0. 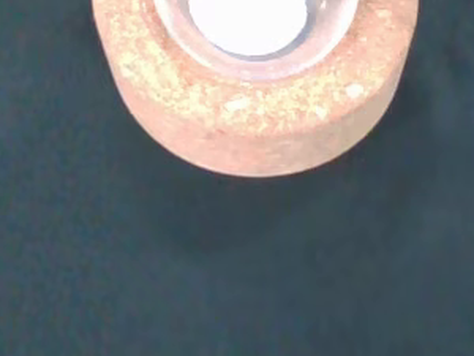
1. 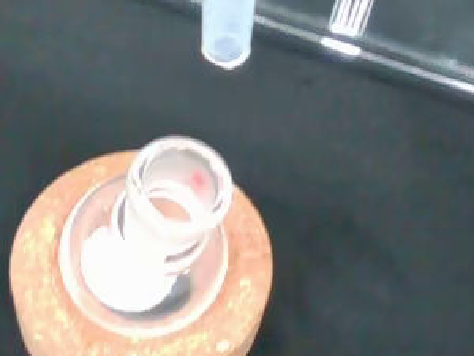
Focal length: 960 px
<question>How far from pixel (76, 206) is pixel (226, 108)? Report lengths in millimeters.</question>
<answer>88 mm</answer>
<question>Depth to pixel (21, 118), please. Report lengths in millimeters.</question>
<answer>354 mm</answer>
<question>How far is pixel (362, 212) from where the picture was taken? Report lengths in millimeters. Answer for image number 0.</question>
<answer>244 mm</answer>
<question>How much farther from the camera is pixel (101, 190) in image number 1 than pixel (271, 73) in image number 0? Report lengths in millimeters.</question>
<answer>78 mm</answer>
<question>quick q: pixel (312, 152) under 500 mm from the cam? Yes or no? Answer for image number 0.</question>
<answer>yes</answer>
